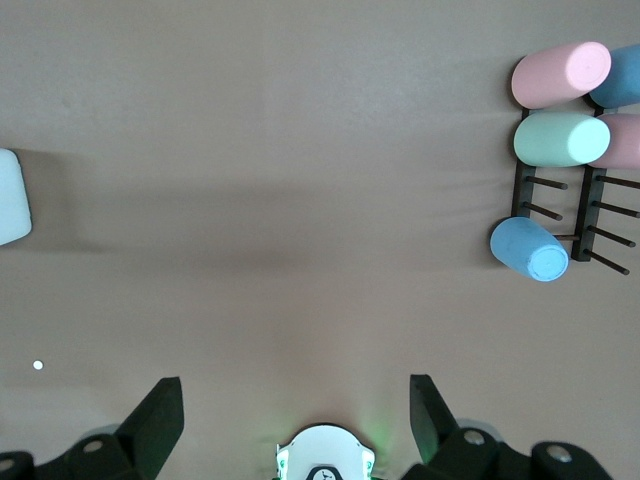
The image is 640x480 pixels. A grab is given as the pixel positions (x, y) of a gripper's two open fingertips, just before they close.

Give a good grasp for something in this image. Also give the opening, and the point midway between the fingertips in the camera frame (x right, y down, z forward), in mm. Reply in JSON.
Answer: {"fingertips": [[564, 35], [565, 108]], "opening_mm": 85, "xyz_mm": [303, -210, 478]}

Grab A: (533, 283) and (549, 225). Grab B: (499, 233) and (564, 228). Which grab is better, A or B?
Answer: A

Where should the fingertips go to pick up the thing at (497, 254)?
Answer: [[522, 283], [548, 223]]

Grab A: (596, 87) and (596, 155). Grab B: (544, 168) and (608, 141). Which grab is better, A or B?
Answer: B

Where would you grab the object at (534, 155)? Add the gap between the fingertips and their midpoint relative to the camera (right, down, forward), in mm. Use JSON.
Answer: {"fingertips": [[557, 110], [580, 170]], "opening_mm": 86, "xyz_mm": [321, -131, 498]}

